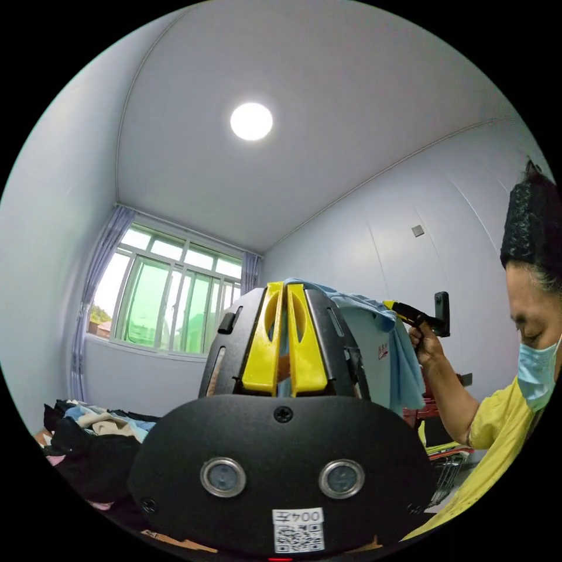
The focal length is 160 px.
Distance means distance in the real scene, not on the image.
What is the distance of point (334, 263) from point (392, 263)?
0.75 m

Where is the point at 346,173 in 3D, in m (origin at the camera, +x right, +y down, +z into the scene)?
(0.893, -1.567, 1.882)

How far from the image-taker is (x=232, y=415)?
4.4 centimetres

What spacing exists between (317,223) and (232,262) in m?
1.81

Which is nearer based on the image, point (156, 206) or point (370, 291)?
point (370, 291)

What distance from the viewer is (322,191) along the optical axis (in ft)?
7.12

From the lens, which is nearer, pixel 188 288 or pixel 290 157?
pixel 290 157

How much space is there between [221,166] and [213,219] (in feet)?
3.27

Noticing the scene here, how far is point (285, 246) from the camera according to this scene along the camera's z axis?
296.9cm

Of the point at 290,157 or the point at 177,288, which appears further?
the point at 177,288

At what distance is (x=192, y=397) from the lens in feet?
5.86

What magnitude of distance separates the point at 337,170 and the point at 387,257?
1.36 metres

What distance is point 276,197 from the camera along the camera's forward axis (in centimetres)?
226.0

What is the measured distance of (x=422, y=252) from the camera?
1263mm

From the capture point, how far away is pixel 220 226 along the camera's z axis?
2703 millimetres

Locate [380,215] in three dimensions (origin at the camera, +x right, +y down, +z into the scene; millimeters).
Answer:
(1203, -864, 1707)

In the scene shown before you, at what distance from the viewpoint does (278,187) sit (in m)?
2.10

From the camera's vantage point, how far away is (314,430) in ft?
0.13

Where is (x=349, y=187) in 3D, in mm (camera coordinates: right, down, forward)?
(992, -1470, 2090)

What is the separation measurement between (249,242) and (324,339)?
326.3 cm

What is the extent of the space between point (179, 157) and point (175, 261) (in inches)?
64.35
